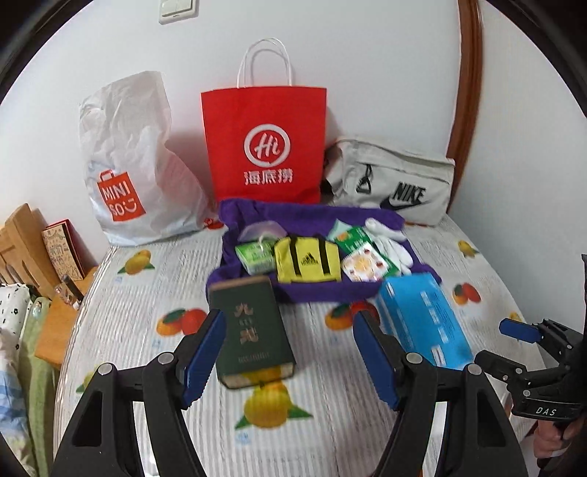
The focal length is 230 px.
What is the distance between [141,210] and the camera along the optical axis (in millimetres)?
325

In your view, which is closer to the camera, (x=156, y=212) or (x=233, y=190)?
(x=156, y=212)

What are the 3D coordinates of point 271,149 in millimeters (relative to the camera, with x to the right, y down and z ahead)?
(-35, -197, 389)

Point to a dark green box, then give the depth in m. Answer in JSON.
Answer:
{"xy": [251, 330], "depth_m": 0.221}

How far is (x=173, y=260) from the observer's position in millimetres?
374

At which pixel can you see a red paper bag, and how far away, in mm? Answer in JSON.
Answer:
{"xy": [264, 146], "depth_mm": 382}

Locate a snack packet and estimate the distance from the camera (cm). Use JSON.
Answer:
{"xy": [364, 262], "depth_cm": 35.4}

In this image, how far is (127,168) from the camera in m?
0.269

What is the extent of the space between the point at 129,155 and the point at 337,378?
0.434m

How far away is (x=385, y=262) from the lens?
0.345 meters

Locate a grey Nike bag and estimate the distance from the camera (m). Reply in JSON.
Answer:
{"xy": [396, 183], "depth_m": 0.430}

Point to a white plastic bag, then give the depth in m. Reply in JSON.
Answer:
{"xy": [132, 165], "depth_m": 0.271}

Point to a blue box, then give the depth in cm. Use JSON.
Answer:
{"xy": [421, 324], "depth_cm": 23.2}

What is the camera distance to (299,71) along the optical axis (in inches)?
14.97

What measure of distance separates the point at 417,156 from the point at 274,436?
1.874 ft

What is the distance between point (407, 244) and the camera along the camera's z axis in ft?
1.251

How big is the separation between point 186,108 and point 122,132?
0.207m

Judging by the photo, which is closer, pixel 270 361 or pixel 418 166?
pixel 270 361

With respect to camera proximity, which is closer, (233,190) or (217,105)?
(217,105)

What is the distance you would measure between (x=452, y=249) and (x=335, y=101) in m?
0.446

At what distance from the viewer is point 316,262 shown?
1.110ft

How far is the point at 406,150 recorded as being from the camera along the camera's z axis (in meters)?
0.425

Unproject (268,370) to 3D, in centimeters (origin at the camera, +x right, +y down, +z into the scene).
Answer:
(-2.1, 11.1, 19.7)
